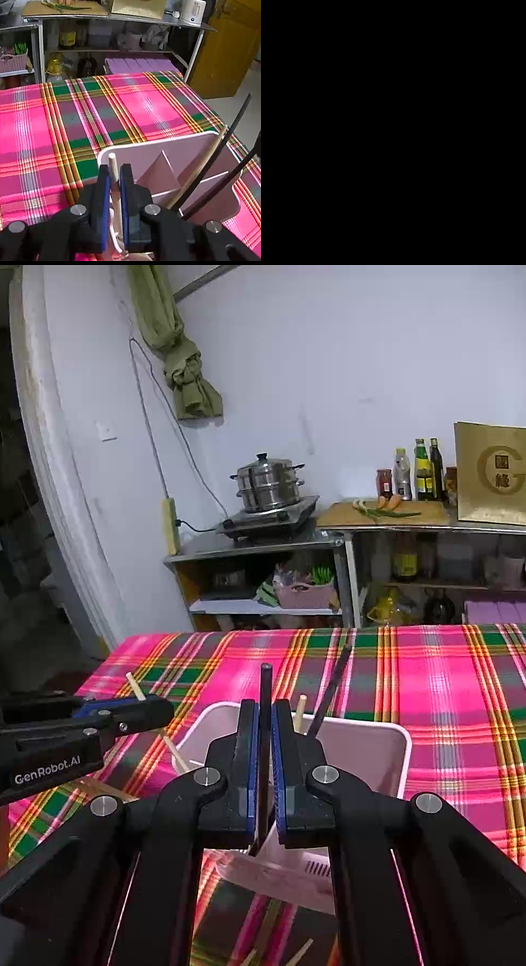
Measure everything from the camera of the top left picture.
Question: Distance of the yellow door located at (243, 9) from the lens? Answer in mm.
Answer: 1182mm or so.

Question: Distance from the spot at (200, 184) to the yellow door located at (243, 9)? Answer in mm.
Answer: Best guess: 1634mm.

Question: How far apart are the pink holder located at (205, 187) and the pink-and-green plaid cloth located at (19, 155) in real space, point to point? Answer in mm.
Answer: Best guess: 286mm.

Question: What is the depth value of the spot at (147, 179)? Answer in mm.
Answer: Maybe 225mm.

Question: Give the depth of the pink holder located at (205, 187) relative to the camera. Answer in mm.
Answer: It's 209mm away.

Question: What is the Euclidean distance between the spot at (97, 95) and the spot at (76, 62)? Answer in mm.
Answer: Approximately 1103mm.

